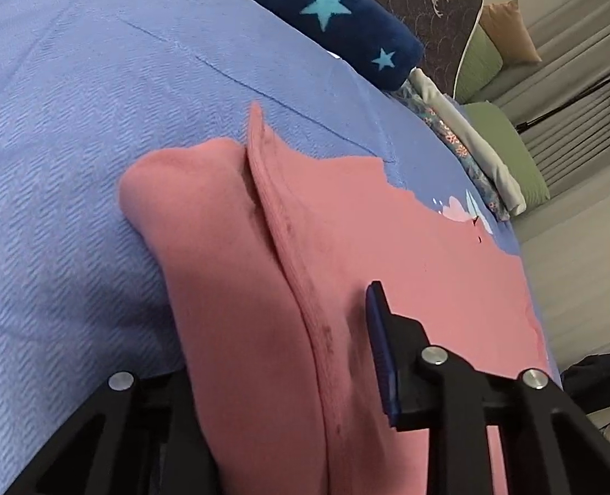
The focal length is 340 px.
Give me the range from the camera to the surface at <448, 387>.
A: 31.1cm
B: 6.8cm
C: 14.5cm
D: 66.7cm
Answer: B
please estimate depth for the surface at <535, 274>
A: 275.6cm
B: 416.6cm
C: 120.6cm
D: 182.3cm
Answer: C
Any idea how far the surface at <126, 194> is from the surface at <310, 409>?
A: 7.8cm
B: 3.8cm
C: 1.9cm
Answer: A
